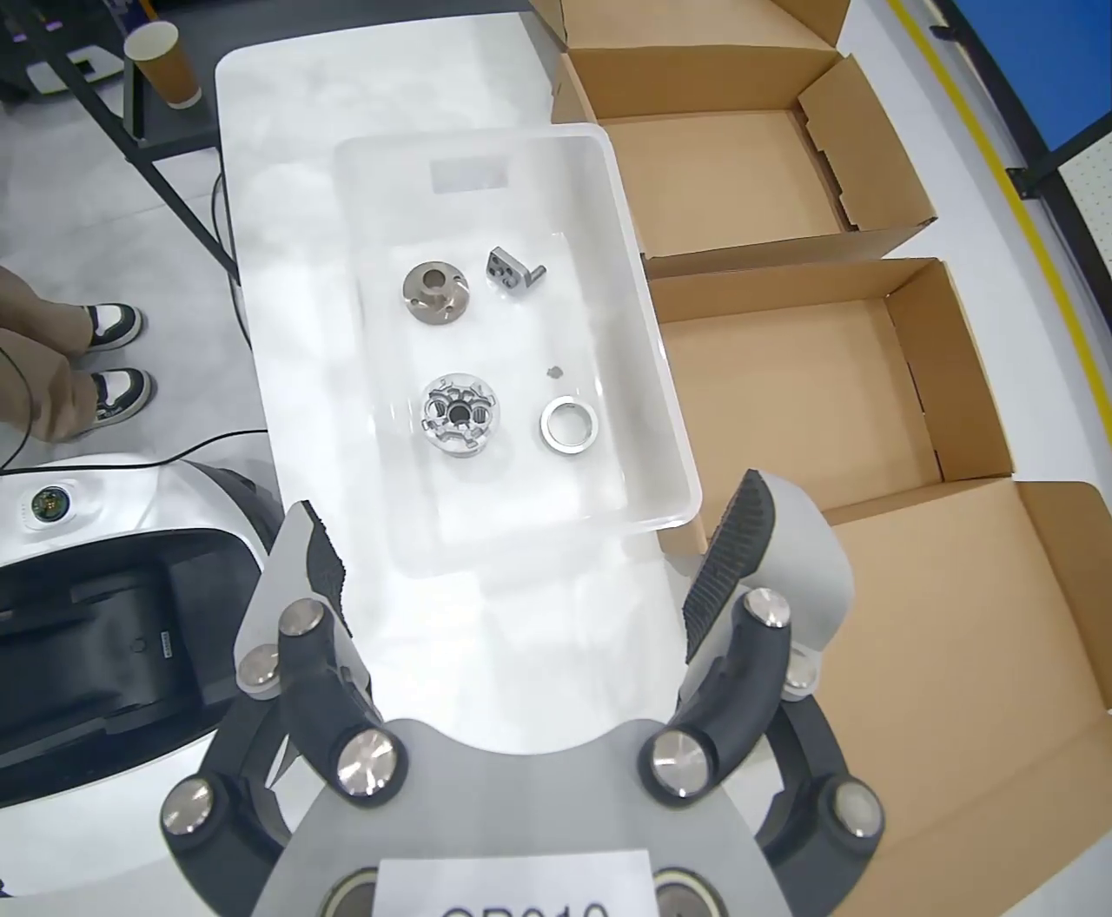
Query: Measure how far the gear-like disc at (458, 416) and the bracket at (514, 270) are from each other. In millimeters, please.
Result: 148 millimeters
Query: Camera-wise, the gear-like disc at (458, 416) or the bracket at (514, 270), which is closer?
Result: The gear-like disc
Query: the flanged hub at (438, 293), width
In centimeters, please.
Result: 5.4 centimeters
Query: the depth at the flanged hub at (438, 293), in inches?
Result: 13.8 inches
